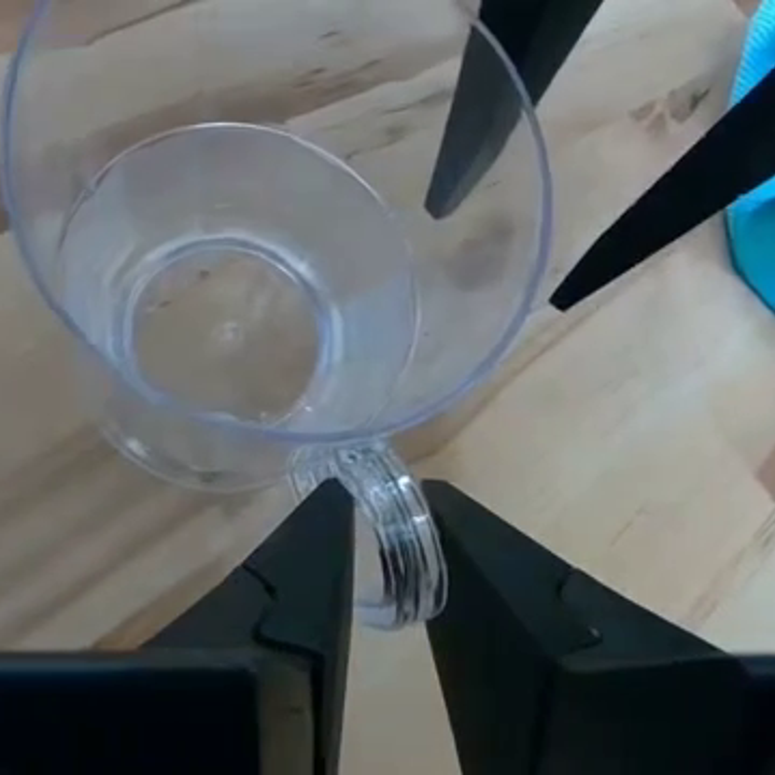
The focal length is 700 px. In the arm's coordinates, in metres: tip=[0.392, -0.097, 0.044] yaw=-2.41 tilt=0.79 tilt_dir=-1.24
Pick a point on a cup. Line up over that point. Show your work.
Cup: at (287, 270)
Where the gripper would land: (281, 561)
Gap right in the image ≈ -0.001 m
Gap up in the image ≈ 0.075 m
Image right, in the arm's axes = (cos(yaw), sin(yaw)) = (cos(-2.41), sin(-2.41)) = (-0.744, -0.668)
Image up, in the arm's axes = (-sin(yaw), cos(yaw)) = (0.668, -0.744)
Move = gap right × image right + gap up × image up = -0.001 × (-0.744, -0.668) + 0.075 × (0.668, -0.744) = (0.051, -0.055) m
Target = tip + move = (0.392, -0.097) + (0.051, -0.055) = (0.443, -0.152) m
Length of the move = √(0.051² + (-0.055)²) = 0.075 m
Lined up before moving (within 0.02 m)? 0.075 ≥ 0.02, so no
